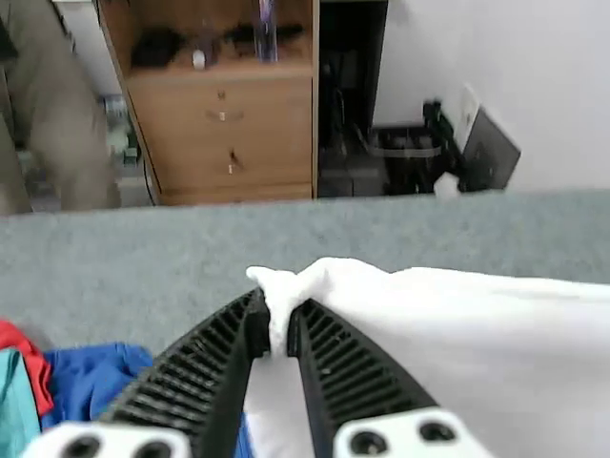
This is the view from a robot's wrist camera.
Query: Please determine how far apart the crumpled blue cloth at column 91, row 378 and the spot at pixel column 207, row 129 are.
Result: approx. 0.92 m
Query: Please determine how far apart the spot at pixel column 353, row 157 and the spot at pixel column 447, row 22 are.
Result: approx. 0.53 m
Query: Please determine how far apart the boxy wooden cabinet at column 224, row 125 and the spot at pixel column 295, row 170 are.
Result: approx. 0.25 m
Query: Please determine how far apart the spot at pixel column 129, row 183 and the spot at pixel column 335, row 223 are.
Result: approx. 1.29 m
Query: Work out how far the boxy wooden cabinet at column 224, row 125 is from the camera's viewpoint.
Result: approx. 1.23 m
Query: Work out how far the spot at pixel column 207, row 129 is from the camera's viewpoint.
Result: approx. 1.24 m
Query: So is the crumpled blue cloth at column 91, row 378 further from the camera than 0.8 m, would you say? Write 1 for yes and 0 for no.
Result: 0
